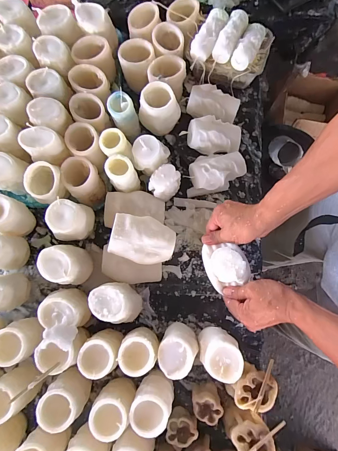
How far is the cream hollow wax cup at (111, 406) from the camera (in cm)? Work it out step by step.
Opposite edges: (118, 378), (103, 442)
True size ≈ 11.2 cm
Apparent size = √((118 − 103)² + (442 − 378)²) = 66 px
Focal length ≈ 270 px
Distance from the camera = focal length × true size / apparent size = 270 × 11.2 / 66 = 45.8 cm
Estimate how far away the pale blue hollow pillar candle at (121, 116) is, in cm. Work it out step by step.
Opposite edges: (112, 93), (136, 137)
True size ≈ 10.4 cm
Apparent size = √((136 − 112)² + (137 − 93)²) = 50 px
Distance from the camera = focal length × true size / apparent size = 270 × 10.4 / 50 = 56.2 cm
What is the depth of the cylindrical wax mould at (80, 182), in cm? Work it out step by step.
Opposite edges: (65, 160), (99, 206)
True size ≈ 11.6 cm
Apparent size = √((99 − 65)² + (206 − 160)²) = 57 px
Distance from the camera = focal length × true size / apparent size = 270 × 11.6 / 57 = 54.9 cm
